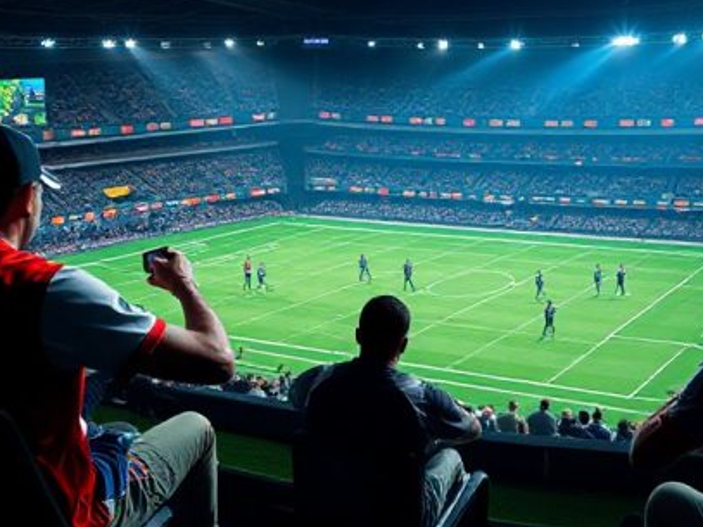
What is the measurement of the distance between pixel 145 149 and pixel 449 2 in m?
28.8

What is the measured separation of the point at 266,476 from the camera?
6.48m

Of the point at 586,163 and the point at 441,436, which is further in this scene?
the point at 586,163

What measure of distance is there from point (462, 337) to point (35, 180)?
107 ft

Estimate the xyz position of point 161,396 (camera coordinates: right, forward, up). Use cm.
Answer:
(-205, 979, -145)

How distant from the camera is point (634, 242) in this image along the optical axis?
58.2 metres

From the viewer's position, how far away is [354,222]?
7240 cm

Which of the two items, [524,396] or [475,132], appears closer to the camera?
[524,396]

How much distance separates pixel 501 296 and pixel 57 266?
40163 mm

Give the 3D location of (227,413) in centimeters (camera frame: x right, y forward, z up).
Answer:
(-124, 902, -152)

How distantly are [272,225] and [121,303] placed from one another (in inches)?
2692

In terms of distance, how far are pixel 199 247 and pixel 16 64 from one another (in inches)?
864

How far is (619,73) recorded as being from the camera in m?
73.2

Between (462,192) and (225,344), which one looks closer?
(225,344)

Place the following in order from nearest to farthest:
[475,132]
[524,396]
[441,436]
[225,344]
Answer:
1. [225,344]
2. [441,436]
3. [524,396]
4. [475,132]

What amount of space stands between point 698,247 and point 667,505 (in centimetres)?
5565

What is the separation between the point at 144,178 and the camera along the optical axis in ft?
239

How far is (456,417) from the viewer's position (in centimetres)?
407

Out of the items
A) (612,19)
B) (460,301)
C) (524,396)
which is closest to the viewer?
(524,396)

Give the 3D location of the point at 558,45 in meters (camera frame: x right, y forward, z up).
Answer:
(17.35, 71.78, 18.26)

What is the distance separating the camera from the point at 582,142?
236ft

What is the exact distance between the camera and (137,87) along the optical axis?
76.4m

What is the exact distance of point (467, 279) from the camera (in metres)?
47.0
